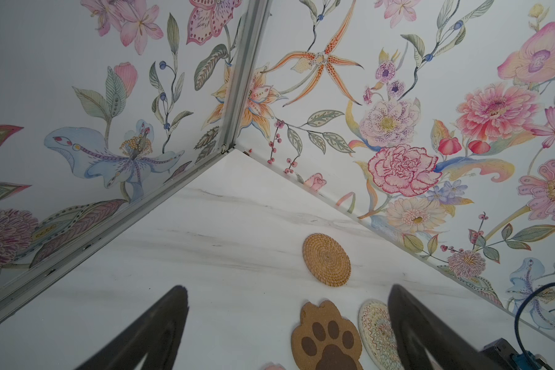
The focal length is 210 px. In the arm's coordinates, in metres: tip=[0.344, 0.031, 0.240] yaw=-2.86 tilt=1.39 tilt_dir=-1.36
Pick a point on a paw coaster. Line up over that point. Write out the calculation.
Paw coaster: at (325, 338)
Where the gripper would land: below the image
Gap right in the image ~ 0.154 m
Gap up in the image ~ 0.068 m
Image right, in the arm's axes = (cos(yaw), sin(yaw)) = (cos(-2.86), sin(-2.86)) = (-0.961, -0.278)
Image up, in the arm's axes = (-sin(yaw), cos(yaw)) = (0.278, -0.961)
Move = gap right * image right + gap up * image up = 0.154 * (-0.961, -0.278) + 0.068 * (0.278, -0.961) = (-0.129, -0.108) m
New position = tip + move = (0.344, 0.031) + (-0.129, -0.108) = (0.215, -0.077) m
Length of the move = sqrt((-0.129)**2 + (-0.108)**2) = 0.168 m
Already lined up (within 0.02 m)? 0.168 >= 0.02, so no
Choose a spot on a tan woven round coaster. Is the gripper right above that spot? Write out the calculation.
Tan woven round coaster: at (325, 256)
Where the gripper would land: below the image
Gap right in the image ~ 0.176 m
Gap up in the image ~ 0.203 m
Image right, in the arm's axes = (cos(yaw), sin(yaw)) = (cos(-2.86), sin(-2.86)) = (-0.961, -0.278)
Image up, in the arm's axes = (-sin(yaw), cos(yaw)) = (0.278, -0.961)
Move = gap right * image right + gap up * image up = 0.176 * (-0.961, -0.278) + 0.203 * (0.278, -0.961) = (-0.113, -0.244) m
New position = tip + move = (0.344, 0.031) + (-0.113, -0.244) = (0.231, -0.213) m
Length of the move = sqrt((-0.113)**2 + (-0.244)**2) = 0.269 m
Lined up (within 0.02 m)? 0.269 >= 0.02, so no
